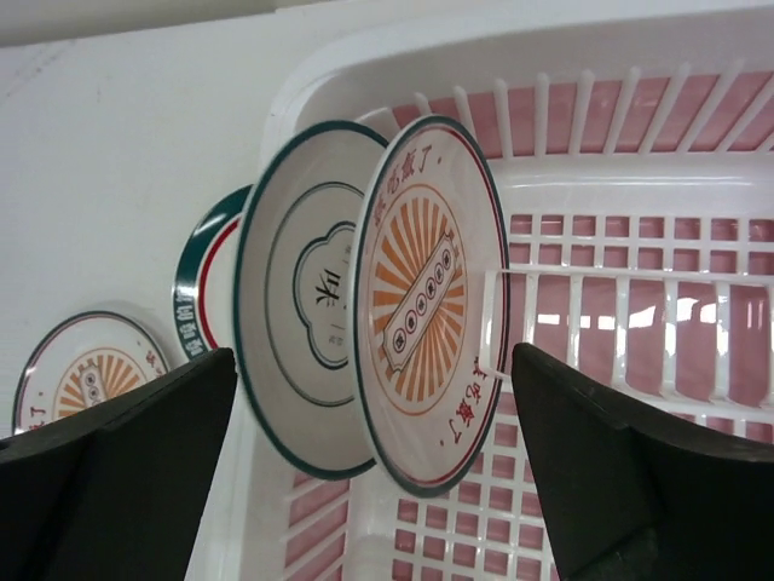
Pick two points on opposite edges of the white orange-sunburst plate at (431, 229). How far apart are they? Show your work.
True span: about 16.5 cm
Opposite edges: (415, 494), (438, 117)
Span in the image = sqrt((438 - 415)^2 + (494 - 117)^2) = 378 px
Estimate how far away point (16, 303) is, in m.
0.463
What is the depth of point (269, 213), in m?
0.197
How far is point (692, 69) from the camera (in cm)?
20.8
